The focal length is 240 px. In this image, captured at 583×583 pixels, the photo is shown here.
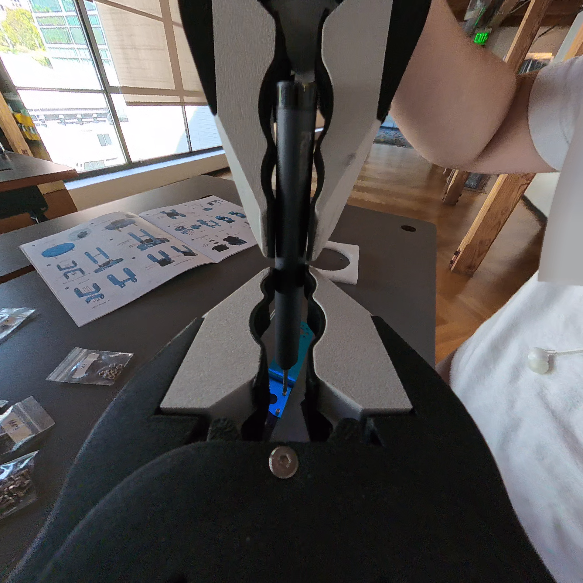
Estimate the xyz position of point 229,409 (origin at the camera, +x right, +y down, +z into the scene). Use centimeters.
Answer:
(-1.7, 3.2, 6.7)

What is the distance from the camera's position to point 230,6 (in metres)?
0.09

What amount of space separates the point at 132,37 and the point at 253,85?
15.358ft

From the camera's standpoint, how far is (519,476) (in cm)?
18.5

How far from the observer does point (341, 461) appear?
5.0 centimetres

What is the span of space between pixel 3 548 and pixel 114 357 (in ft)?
0.48

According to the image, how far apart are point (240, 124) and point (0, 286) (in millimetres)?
467

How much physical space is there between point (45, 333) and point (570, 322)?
522mm

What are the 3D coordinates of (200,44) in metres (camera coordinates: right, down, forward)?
(-0.035, -0.096, 0.095)

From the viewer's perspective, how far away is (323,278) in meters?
0.12

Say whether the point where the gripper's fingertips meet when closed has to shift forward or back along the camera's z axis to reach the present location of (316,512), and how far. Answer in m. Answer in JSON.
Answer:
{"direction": "back", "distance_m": 0.109}

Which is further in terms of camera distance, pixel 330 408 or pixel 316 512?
pixel 330 408

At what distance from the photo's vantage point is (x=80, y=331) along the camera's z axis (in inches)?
11.61

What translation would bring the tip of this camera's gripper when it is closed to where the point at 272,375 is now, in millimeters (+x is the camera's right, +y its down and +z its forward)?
(-15, 85, 54)

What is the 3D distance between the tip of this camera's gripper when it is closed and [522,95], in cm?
29.9

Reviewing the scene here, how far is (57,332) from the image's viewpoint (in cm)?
29.1

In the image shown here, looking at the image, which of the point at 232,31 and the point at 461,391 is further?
the point at 461,391

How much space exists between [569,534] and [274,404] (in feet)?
0.69

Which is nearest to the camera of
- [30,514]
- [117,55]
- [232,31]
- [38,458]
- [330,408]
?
[330,408]

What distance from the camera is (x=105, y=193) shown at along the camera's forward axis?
305.7 centimetres

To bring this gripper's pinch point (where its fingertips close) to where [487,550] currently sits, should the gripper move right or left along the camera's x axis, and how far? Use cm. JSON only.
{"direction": "right", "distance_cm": 3.2}

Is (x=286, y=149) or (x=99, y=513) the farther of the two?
(x=286, y=149)

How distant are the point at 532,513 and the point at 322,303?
23.5 centimetres

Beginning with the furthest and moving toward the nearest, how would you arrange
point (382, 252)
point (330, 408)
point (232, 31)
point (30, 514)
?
point (382, 252) > point (30, 514) > point (232, 31) > point (330, 408)

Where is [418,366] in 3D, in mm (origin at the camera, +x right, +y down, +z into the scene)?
(39, 23, 75)

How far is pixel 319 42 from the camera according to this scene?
9.3 cm

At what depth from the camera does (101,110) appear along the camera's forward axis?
302.5 centimetres
